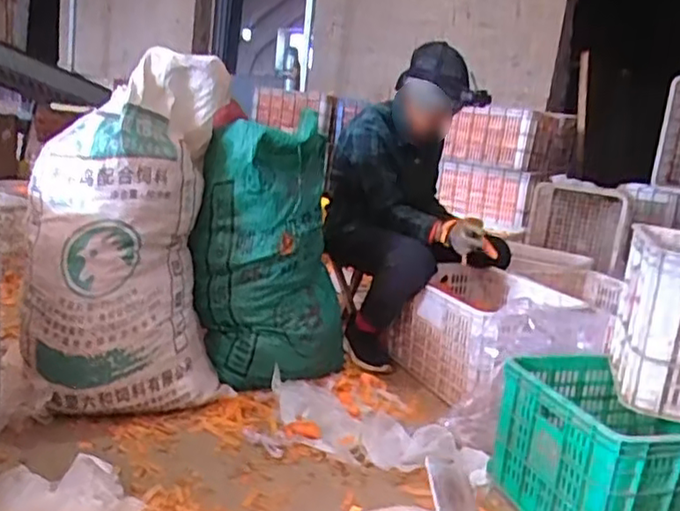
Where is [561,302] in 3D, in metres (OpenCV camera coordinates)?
(0.590, 0.125, 1.726)

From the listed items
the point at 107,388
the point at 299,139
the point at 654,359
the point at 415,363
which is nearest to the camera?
the point at 654,359

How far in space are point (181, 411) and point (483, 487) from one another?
66.5 centimetres

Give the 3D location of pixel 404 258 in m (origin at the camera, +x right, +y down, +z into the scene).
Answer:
(0.167, 0.008, 1.672)

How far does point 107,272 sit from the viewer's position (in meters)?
1.330

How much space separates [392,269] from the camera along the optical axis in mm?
1695

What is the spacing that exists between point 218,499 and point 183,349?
0.393 metres

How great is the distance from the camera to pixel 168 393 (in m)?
1.424

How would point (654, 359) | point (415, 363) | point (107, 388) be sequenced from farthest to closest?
point (415, 363) → point (107, 388) → point (654, 359)

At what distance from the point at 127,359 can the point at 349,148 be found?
3.237 feet

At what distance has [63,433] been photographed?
52.94 inches

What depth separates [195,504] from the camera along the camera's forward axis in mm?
1146

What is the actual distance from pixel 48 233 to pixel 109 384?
0.333 metres

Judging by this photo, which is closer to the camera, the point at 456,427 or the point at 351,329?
the point at 456,427

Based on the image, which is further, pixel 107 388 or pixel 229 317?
pixel 229 317

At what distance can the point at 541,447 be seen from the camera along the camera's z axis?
1.181 m

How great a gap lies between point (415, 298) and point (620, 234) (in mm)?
1133

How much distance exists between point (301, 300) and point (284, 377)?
0.192m

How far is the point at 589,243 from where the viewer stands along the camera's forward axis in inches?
108.95

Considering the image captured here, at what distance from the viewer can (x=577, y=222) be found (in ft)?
9.151

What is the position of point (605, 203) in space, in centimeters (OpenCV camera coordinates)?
(108.7, -21.5, 265.5)

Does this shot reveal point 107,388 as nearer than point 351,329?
Yes

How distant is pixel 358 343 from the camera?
1.934 m
